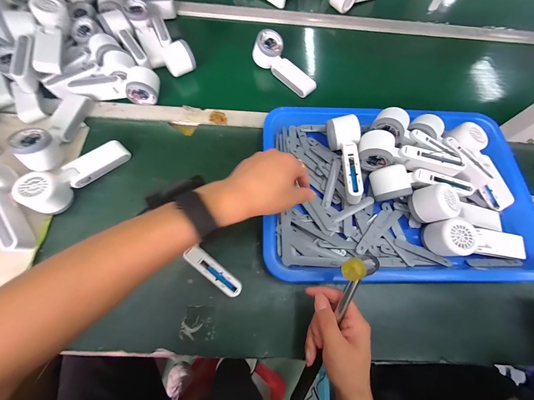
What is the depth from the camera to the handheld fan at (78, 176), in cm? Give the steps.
Edges: (15, 200), (131, 155)
Physical size across the view ≈ 21.1 cm
Apparent size = √((131 - 15)² + (200 - 155)²) = 124 px
Focal length ≈ 230 px
Distance from the camera = focal length · physical size / apparent size = 230 · 21.1 / 124 = 39.1 cm
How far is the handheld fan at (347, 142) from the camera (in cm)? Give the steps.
Edges: (340, 116), (353, 204)
Physical size across the view ≈ 15.9 cm
Apparent size = √((353 - 340)² + (204 - 116)²) = 89 px
Distance from the camera = focal length · physical size / apparent size = 230 · 15.9 / 89 = 41.1 cm
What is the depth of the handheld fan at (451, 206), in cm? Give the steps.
Edges: (408, 204), (498, 213)
Physical size across the view ≈ 15.2 cm
Apparent size = √((498 - 408)² + (213 - 204)²) = 90 px
Distance from the camera = focal length · physical size / apparent size = 230 · 15.2 / 90 = 38.8 cm
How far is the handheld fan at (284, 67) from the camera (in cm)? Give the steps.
Edges: (257, 34), (305, 97)
Physical size across the view ≈ 17.9 cm
Apparent size = √((305 - 257)² + (97 - 34)²) = 79 px
Distance from the camera = focal length · physical size / apparent size = 230 · 17.9 / 79 = 52.1 cm
